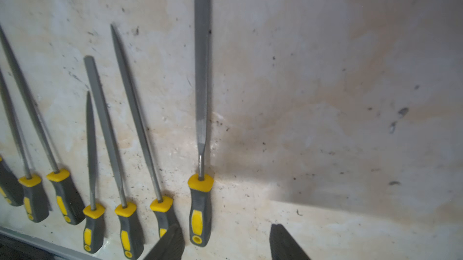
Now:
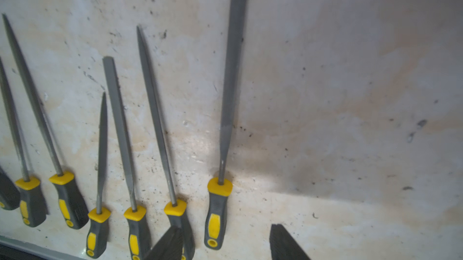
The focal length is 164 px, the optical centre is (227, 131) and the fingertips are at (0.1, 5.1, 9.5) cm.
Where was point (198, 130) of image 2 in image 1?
[177, 126]
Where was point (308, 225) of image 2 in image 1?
[293, 222]
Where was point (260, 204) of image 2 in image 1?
[243, 200]
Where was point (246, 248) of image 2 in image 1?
[234, 246]
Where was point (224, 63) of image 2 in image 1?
[195, 56]
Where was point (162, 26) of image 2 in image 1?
[134, 22]
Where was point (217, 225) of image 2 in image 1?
[199, 221]
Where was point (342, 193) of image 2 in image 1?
[325, 189]
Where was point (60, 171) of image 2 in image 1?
[56, 169]
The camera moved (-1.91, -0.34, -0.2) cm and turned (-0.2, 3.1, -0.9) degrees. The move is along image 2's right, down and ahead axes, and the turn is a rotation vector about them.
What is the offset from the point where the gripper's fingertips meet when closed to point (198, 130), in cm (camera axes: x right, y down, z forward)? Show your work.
Same point in image 1: (177, 126)
Lens distortion: small
With the camera's turn undone = (177, 126) rotated by (0.2, -3.1, 0.9) degrees = (167, 124)
Disparity in x = 167 - 198 = -31 px
Pixels from centre = 167 - 227 = -60 px
Depth = (focal length × move right - pixels from centre × move ahead) / disparity = (164 × (-1.91) - (-60) × (-0.2)) / (-31) = (-313.24 - 12) / (-31) = -325.24 / (-31) = 10.5 cm
Right of the camera = (x - centre x) × depth / focal length = (198 - 227) × 10.5 / 164 = -1.9 cm
Down from the camera = (y - centre y) × depth / focal length = (130 - 131) × 10.5 / 164 = -0.1 cm
From the fingertips = (right, down, depth) - fingertips = (-1.9, -0.1, 10.5) - (0.1, 5.1, 9.5) = (-2.0, -5.2, 1.0) cm
Would closing now pinch that exact spot? no
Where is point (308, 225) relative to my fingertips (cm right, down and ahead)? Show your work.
Same point in image 1: (293, 222)
Lens distortion: small
With the camera's turn undone = (293, 222) rotated by (0.2, -3.1, 0.9) degrees = (281, 220)
Disparity in x = 281 - 308 = -27 px
Pixels from centre = 281 - 227 = 54 px
Depth = (focal length × move right - pixels from centre × move ahead) / disparity = (164 × (-1.91) - 54 × (-0.2)) / (-27) = (-313.24 - (-10.8)) / (-27) = -302.44 / (-27) = 11.2 cm
Right of the camera ≈ 5.5 cm
Down from the camera ≈ 6.0 cm
From the fingertips = (right, down, depth) - fingertips = (5.5, 6.0, 11.2) - (0.1, 5.1, 9.5) = (5.4, 0.9, 1.7) cm
Would closing now pinch that exact spot? no
